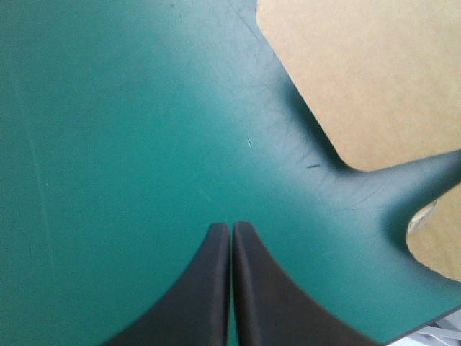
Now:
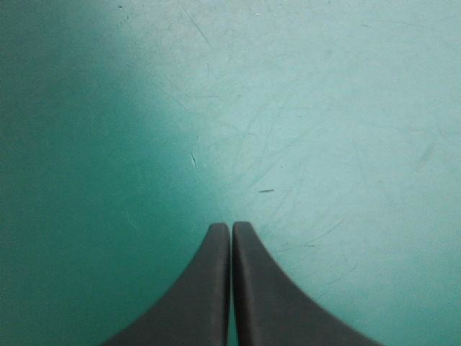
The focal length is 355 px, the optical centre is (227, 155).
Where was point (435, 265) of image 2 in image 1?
[457, 221]
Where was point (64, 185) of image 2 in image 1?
[146, 168]
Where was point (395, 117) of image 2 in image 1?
[427, 95]
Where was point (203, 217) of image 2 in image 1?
[260, 190]
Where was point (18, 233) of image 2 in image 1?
[116, 208]
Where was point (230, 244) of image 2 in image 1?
on the gripper
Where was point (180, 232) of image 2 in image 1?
[243, 202]
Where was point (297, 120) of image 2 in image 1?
[338, 103]
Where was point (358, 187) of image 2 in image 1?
[392, 159]
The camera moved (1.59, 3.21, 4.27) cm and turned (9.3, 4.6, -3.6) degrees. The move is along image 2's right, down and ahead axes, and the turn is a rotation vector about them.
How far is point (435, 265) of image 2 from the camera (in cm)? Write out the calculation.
Same point in image 1: (457, 221)
Lens distortion: small
Without the rotation = (457, 221) rotated by (-9.3, -4.6, 3.6) degrees = (422, 292)
Shift in y = 292 - 265 = 27 px
Pixels from centre = 292 - 155 = 137 px
Depth = (focal length × move down - pixels from centre × move ahead) / shift = (355 × 3.21 - 137 × 4.27) / 27 = (1139.55 - 584.99) / 27 = 554.56 / 27 = 20.5 cm
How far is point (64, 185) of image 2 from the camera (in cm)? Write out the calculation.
Same point in image 1: (146, 168)
Lens distortion: small
Without the rotation = (146, 168) rotated by (-9.3, -4.6, 3.6) degrees = (111, 221)
Shift in x = 111 - 64 = 47 px
Pixels from centre = 111 - 227 = -116 px
Depth = (focal length × move right - pixels from centre × move ahead) / shift = (355 × 1.59 - (-116) × 4.27) / 47 = (564.45 - (-495.32)) / 47 = 1059.77 / 47 = 22.5 cm
